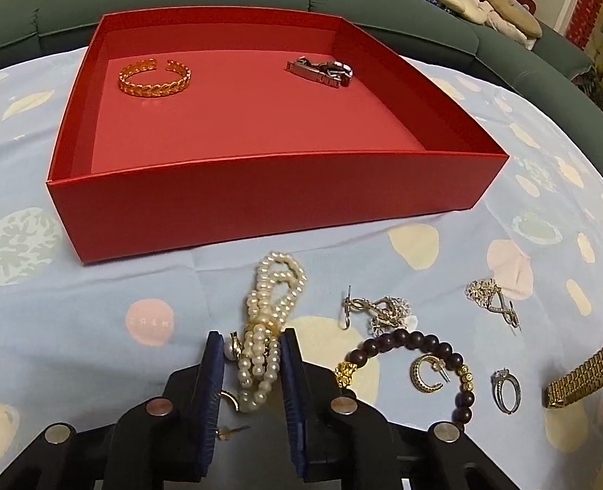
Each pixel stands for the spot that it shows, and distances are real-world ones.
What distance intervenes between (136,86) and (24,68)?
0.571 ft

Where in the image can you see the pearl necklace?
(271, 324)

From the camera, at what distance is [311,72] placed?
10.72 inches

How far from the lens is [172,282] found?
13.2 cm

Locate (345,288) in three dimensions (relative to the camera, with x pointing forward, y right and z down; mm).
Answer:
(151, 20, 19)

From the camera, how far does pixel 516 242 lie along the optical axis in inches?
8.24

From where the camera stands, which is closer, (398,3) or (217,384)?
(217,384)

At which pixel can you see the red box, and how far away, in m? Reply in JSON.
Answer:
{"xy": [252, 202], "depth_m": 0.134}

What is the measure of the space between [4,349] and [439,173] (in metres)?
0.221

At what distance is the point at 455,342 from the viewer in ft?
0.487

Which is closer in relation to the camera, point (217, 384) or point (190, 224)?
point (217, 384)

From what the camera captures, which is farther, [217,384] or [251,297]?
[251,297]

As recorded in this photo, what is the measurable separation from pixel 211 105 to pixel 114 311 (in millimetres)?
163

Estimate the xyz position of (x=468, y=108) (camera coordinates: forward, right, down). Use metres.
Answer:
(0.344, 0.203, -0.161)

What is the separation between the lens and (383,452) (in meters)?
0.062

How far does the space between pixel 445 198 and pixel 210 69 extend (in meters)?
0.214

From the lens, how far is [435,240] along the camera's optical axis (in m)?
0.185

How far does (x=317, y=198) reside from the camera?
0.147 m

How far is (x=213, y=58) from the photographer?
0.892 feet
